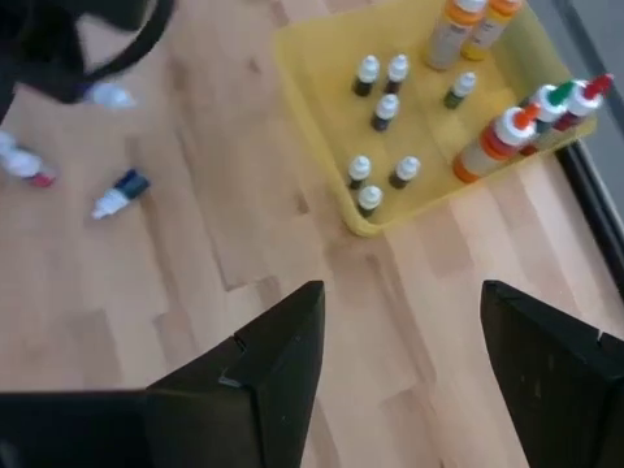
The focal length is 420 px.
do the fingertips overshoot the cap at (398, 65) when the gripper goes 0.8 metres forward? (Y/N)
Y
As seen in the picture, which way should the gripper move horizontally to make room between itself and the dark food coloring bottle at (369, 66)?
right
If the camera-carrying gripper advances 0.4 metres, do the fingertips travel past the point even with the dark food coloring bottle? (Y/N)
Y
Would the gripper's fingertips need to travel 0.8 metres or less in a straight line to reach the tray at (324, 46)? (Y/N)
Y
